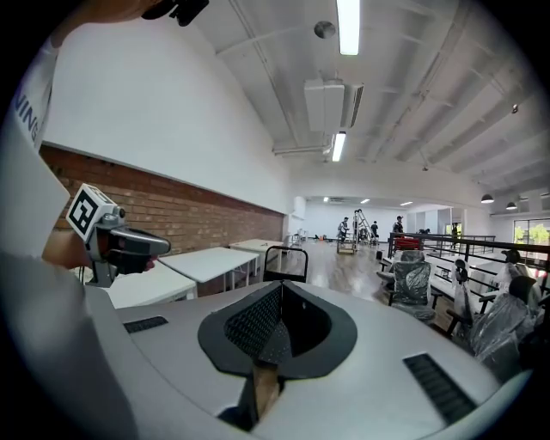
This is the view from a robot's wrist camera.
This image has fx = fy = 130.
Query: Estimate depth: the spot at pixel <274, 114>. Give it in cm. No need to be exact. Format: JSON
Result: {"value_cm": 204}
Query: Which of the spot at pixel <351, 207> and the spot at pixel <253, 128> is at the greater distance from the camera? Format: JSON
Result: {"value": "spot at pixel <351, 207>"}
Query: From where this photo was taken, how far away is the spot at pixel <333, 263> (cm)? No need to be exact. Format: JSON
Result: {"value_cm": 356}
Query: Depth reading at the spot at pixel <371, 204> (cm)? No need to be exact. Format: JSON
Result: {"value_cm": 498}
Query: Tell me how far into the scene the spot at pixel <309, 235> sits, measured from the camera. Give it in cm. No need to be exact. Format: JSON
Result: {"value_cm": 589}
